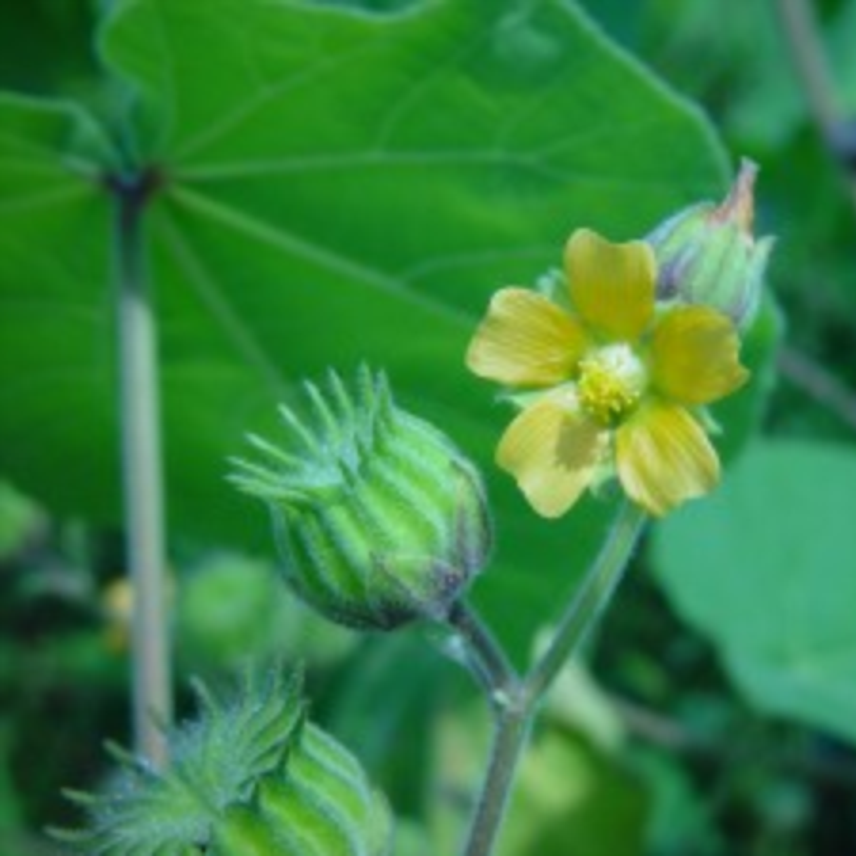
Q: Estimate depth: the yellow flower at (609, 383). Roughly is fine.
A: 24 cm
Q: i need the depth for the yellow petal at (552, 451)
Roughly is fine.
A: 24 cm
Q: Please tell me the depth of the hairy stem at (139, 470) as seen from the camera. Roughly is fine.
A: 29 cm
